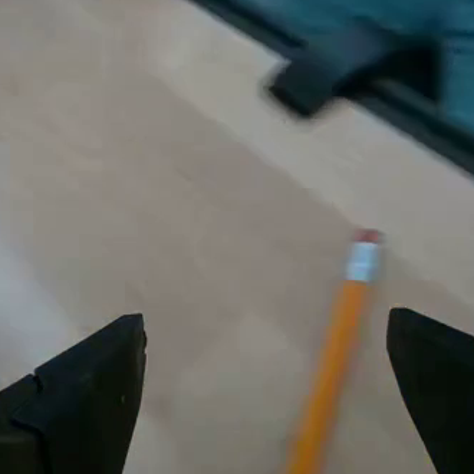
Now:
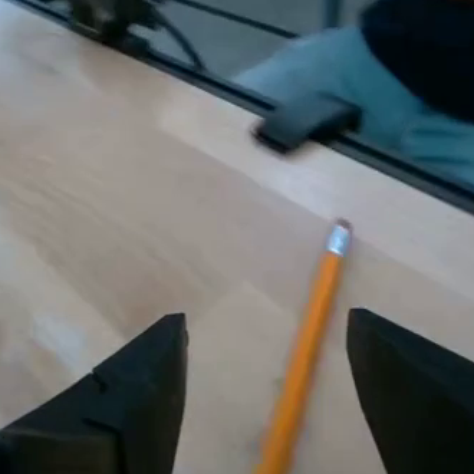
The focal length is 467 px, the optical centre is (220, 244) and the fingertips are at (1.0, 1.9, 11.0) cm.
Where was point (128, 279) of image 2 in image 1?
[120, 303]
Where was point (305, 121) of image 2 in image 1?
[334, 70]
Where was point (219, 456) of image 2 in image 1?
out of view
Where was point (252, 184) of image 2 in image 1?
[267, 168]
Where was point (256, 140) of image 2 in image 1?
[273, 97]
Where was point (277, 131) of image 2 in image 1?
[300, 86]
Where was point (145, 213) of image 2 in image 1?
[140, 211]
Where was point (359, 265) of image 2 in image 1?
[387, 291]
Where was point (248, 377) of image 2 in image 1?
[251, 435]
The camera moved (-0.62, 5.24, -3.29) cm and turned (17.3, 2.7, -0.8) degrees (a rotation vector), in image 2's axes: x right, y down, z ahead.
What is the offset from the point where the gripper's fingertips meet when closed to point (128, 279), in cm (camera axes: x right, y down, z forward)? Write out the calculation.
Same point in image 1: (120, 303)
Lens distortion: small
With the camera's turn undone = (120, 303) rotated by (-17.3, -2.7, 0.8) degrees = (84, 457)
Disparity in y = 457 - 279 = 178 px
Pixels from centre = 457 - 244 = 213 px
Depth = (focal length * move down - pixels from centre * move ahead) / disparity = (467 * 5.24 - 213 * (-3.29)) / 178 = (2447.08 - (-700.77)) / 178 = 3147.85 / 178 = 17.7 cm
Right of the camera = (x - centre x) * depth / focal length = (128 - 220) * 17.7 / 467 = -3.5 cm
Down from the camera = (y - centre y) * depth / focal length = (279 - 244) * 17.7 / 467 = 1.3 cm
Offset = (right, down, depth) - fingertips = (-3.5, 1.3, 17.7) - (1.0, 1.9, 11.0) = (-4.5, -0.6, 6.7) cm
Between the fingers? no
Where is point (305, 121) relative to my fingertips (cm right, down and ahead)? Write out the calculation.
Same point in image 1: (334, 70)
Lens distortion: small
With the camera's turn undone = (334, 70) rotated by (-17.3, -2.7, 0.8) degrees = (306, 221)
Disparity in y = 221 - 121 = 100 px
Pixels from centre = 221 - 244 = -23 px
Depth = (focal length * move down - pixels from centre * move ahead) / disparity = (467 * 5.24 - (-23) * (-3.29)) / 100 = (2447.08 - 75.67) / 100 = 2371.41 / 100 = 23.7 cm
Right of the camera = (x - centre x) * depth / focal length = (305 - 220) * 23.7 / 467 = 4.3 cm
Down from the camera = (y - centre y) * depth / focal length = (121 - 244) * 23.7 / 467 = -6.2 cm
Offset = (right, down, depth) - fingertips = (4.3, -6.2, 23.7) - (1.0, 1.9, 11.0) = (3.3, -8.1, 12.7) cm
Between the fingers? no
